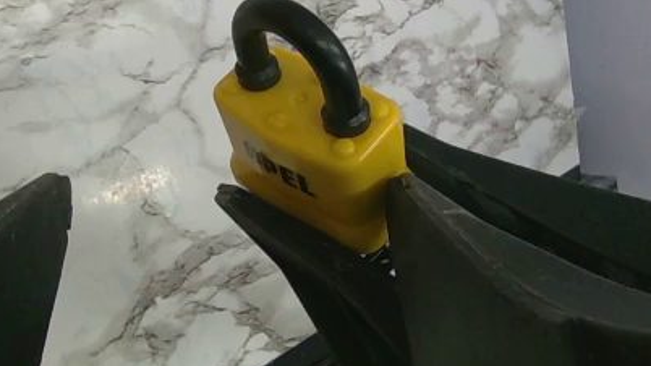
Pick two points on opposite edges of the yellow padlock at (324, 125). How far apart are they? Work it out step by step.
Actual size ≈ 4.8 cm
Endpoints: (230, 73), (406, 172)
Size in pixels = sqrt((406 - 230)^2 + (172 - 73)^2) = 202 px
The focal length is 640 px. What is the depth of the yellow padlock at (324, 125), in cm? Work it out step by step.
Distance = focal length * actual size / size in pixels = 640 * 4.8 / 202 = 15.2 cm
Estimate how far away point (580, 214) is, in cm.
14.0
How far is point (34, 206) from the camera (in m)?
0.125
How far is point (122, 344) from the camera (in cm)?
33.5
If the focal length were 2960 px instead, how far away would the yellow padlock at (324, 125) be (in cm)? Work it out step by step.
Distance = focal length * actual size / size in pixels = 2960 * 4.8 / 202 = 70.3 cm
